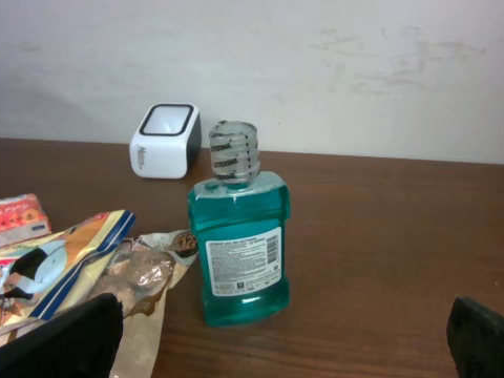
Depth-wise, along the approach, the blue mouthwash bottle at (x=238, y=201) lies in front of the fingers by 14.1 cm.
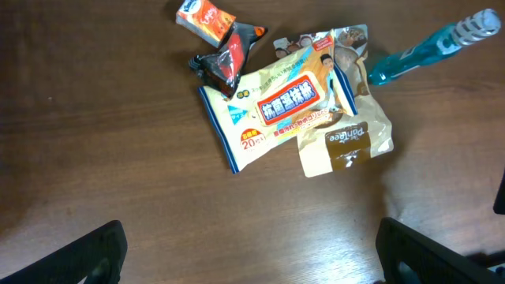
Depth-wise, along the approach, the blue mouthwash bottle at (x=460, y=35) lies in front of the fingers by 26.7 cm.
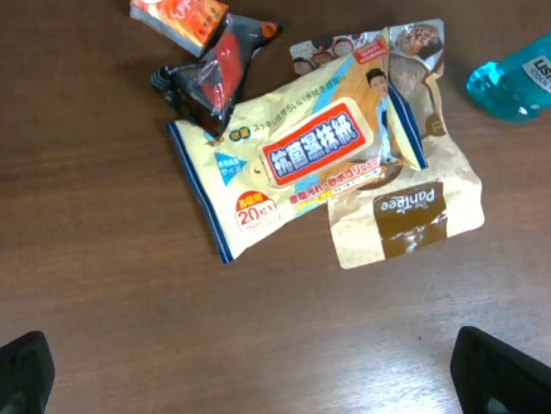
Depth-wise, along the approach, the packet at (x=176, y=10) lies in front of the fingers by 32.6 cm.
